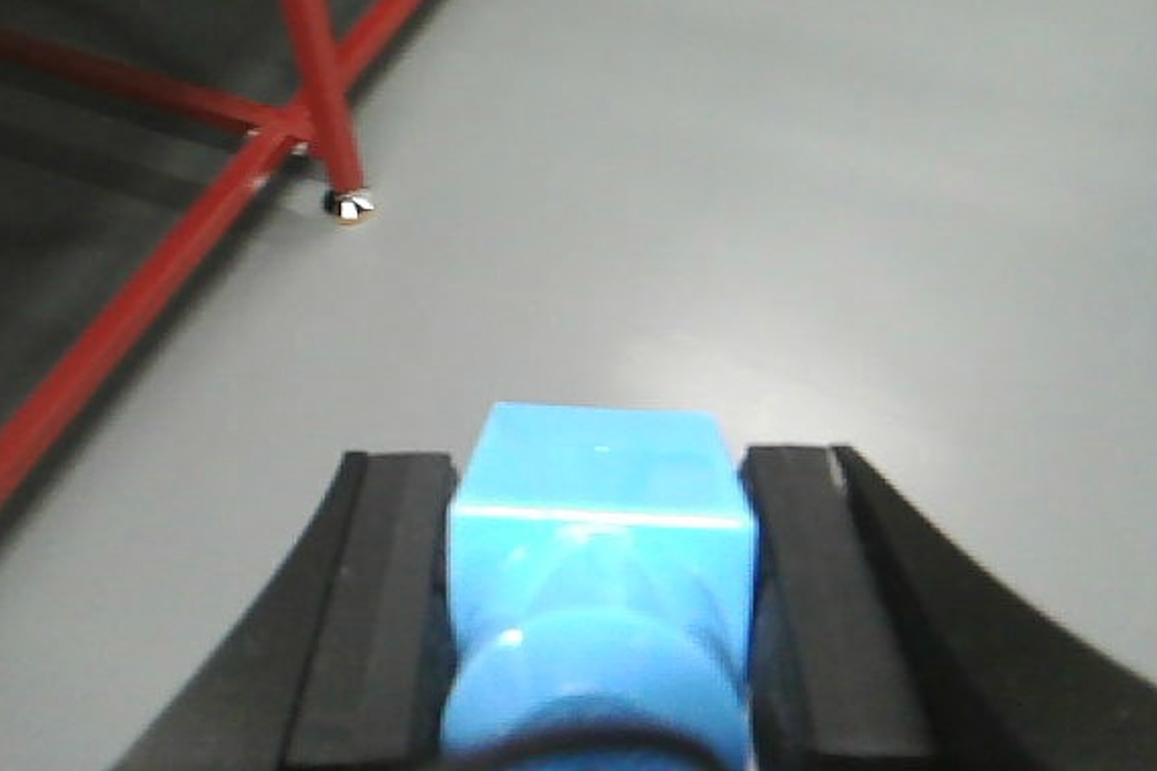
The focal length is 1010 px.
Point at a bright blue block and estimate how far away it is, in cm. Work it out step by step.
Location: (601, 522)
Opposite edges: (450, 578), (750, 592)
Size in pixels = sqrt((750 - 450)**2 + (592 - 578)**2) = 300 px
True size ~ 3.2 cm
Depth = focal length * true size / size in pixels = 1010 * 3.2 / 300 = 10.8 cm
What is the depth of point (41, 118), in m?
1.72
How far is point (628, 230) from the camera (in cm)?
157.7
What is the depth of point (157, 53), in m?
1.83
